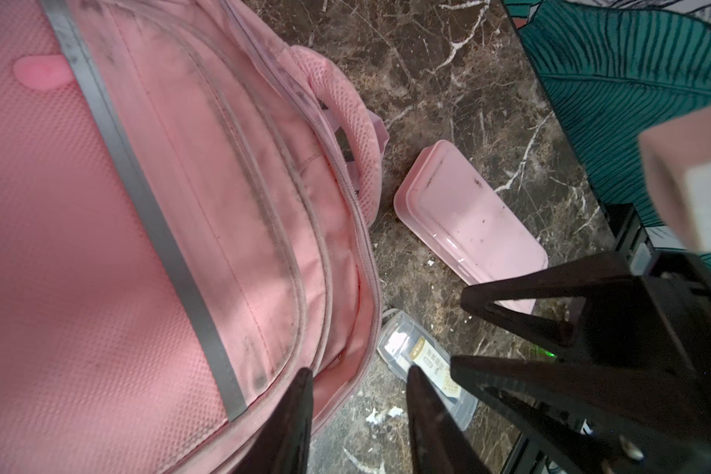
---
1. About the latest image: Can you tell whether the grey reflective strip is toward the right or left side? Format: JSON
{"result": "left"}
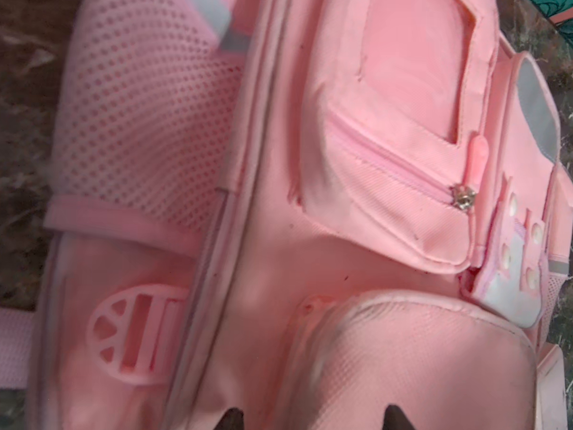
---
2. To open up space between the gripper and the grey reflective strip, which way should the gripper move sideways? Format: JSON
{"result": "left"}
